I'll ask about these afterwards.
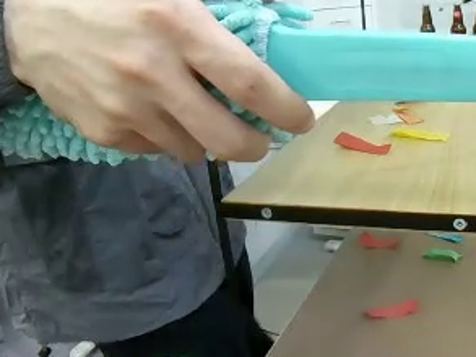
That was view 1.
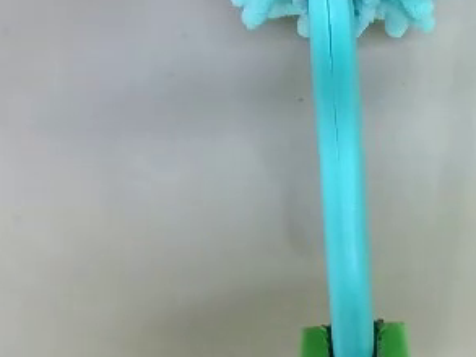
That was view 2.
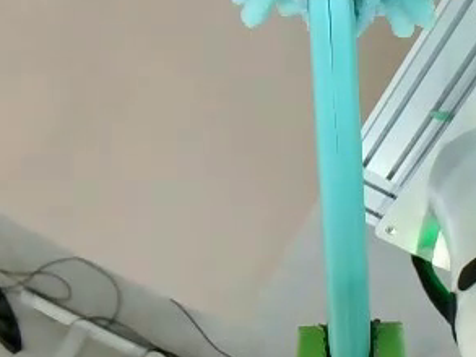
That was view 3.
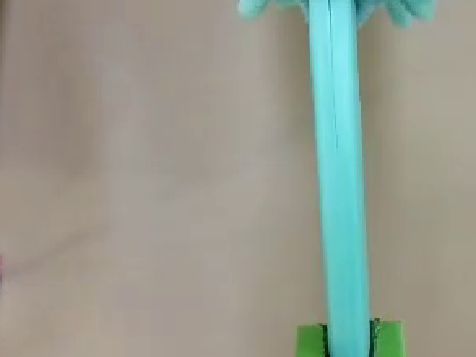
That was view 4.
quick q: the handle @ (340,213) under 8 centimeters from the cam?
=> nope
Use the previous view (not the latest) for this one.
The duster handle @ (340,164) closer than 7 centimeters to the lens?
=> nope
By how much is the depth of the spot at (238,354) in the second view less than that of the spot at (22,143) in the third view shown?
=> 27.2 centimeters
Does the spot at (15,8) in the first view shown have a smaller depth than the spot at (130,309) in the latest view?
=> yep
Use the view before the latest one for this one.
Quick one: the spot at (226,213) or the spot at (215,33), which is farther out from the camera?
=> the spot at (226,213)
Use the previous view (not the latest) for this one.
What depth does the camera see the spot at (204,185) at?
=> approx. 48.0 centimeters
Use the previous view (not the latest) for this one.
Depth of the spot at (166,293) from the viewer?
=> approx. 55.7 centimeters
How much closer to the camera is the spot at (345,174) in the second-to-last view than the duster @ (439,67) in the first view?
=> 8.8 centimeters
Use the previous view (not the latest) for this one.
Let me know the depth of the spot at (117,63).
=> approx. 44.0 centimeters
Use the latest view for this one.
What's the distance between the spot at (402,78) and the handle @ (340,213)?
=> approx. 31.0 centimeters
